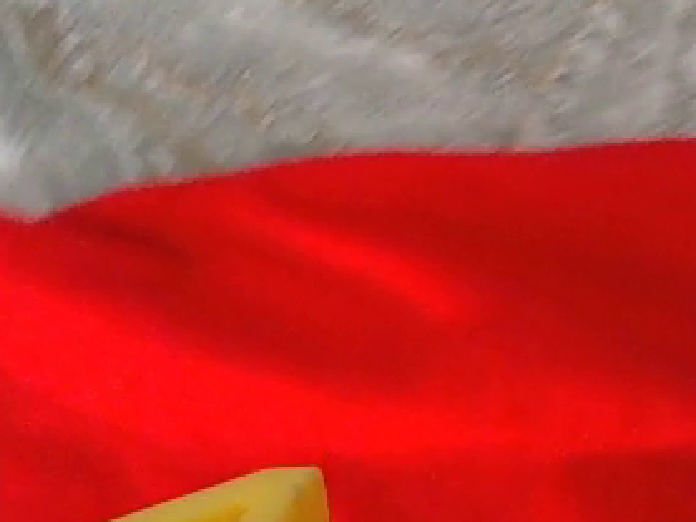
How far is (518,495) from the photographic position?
17.6cm

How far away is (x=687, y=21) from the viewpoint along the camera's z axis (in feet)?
0.648

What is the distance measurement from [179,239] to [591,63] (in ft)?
0.298

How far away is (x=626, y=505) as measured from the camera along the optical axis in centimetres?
17.0

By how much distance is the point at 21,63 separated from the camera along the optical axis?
227 mm

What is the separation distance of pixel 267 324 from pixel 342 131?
0.142ft

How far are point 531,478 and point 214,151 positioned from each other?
9.3cm

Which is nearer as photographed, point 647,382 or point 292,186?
point 647,382

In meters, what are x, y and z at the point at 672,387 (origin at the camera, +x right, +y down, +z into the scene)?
(0.059, 0.023, 0.175)

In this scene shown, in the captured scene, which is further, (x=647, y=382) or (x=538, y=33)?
(x=538, y=33)

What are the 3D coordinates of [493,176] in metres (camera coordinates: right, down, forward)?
(0.029, -0.017, 0.195)

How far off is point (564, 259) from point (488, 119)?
3.5cm

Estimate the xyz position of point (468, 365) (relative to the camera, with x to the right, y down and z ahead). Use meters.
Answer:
(0.023, 0.019, 0.185)

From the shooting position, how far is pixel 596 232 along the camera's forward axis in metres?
0.186

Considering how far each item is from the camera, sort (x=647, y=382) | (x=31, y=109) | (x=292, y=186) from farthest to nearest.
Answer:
(x=31, y=109), (x=292, y=186), (x=647, y=382)

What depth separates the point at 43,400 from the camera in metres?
0.198

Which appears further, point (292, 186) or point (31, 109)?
point (31, 109)

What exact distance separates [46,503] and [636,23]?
5.78 inches

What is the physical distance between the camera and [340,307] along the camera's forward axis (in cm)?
19.2

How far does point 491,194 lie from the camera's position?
193mm

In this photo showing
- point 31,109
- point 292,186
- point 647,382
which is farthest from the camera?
point 31,109

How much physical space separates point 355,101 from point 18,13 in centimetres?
8.1

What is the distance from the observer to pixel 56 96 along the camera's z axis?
22.2 cm
